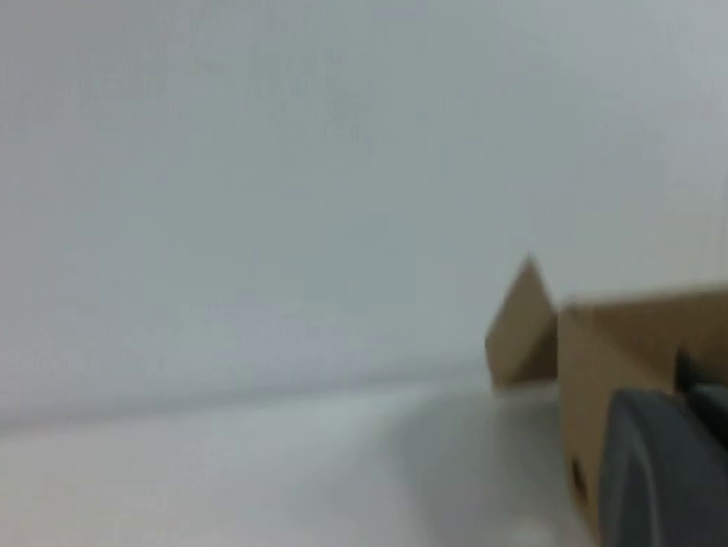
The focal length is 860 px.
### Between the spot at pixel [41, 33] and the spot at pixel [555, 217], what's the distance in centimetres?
46.1

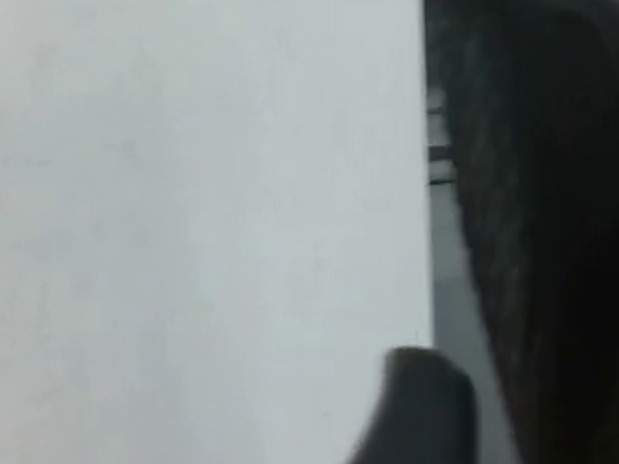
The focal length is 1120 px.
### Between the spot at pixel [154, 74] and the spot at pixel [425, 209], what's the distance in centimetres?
36.8

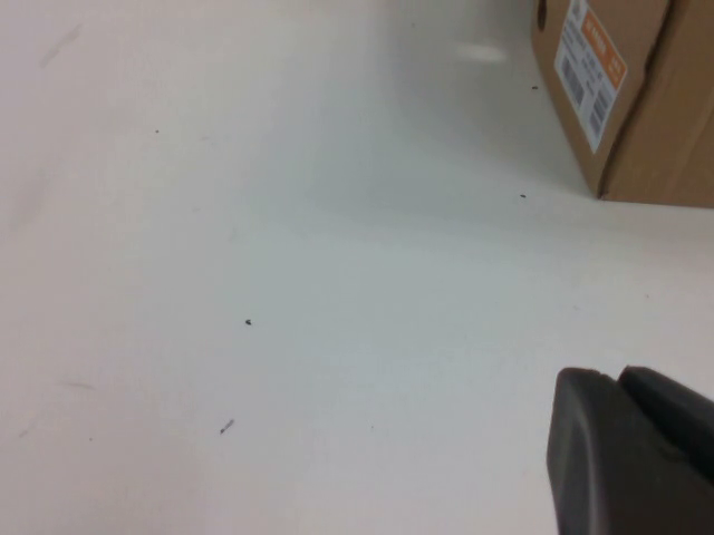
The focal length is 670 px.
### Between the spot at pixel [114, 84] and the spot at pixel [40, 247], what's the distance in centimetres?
15.5

